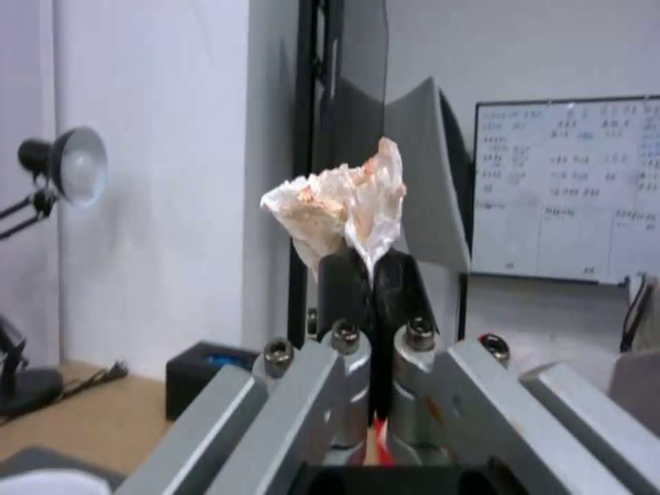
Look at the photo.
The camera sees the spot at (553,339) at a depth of 8.7 feet.
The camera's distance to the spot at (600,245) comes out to 7.9 feet.
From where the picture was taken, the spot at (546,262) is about 8.2 feet away.
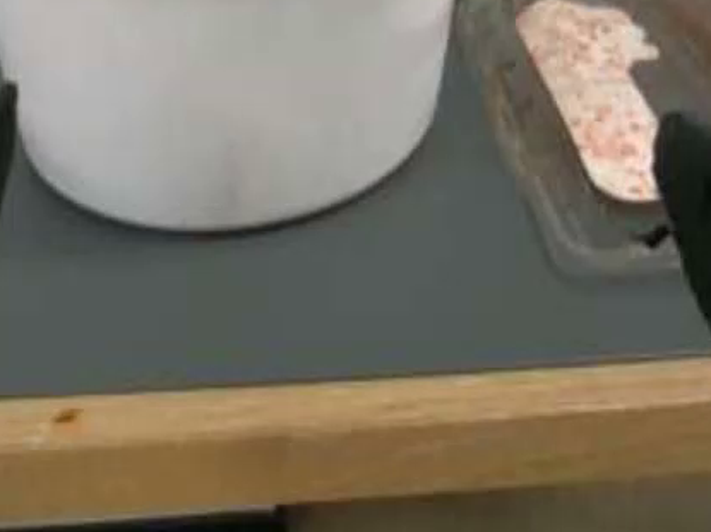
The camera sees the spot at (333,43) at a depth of 0.9 feet.
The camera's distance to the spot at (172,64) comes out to 0.9 feet.
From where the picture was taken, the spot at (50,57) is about 0.9 feet away.
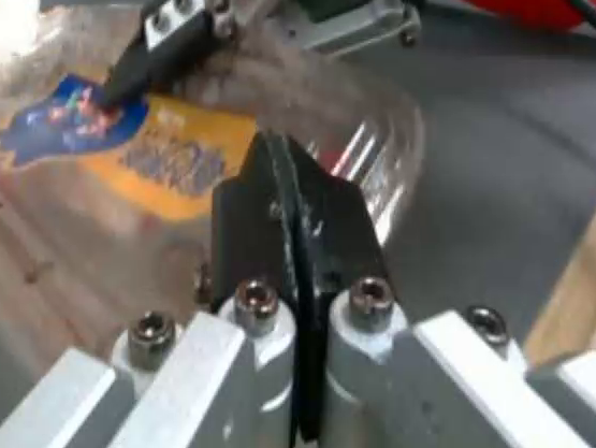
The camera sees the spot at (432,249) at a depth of 0.6 feet.
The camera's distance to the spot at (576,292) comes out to 0.6 feet.
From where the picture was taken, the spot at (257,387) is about 0.3 feet away.
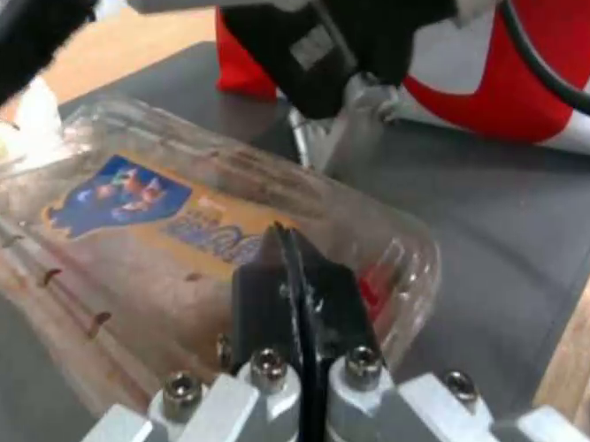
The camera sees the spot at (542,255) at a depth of 0.7 feet.
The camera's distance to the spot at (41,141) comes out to 0.8 feet.
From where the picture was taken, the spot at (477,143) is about 0.9 feet away.
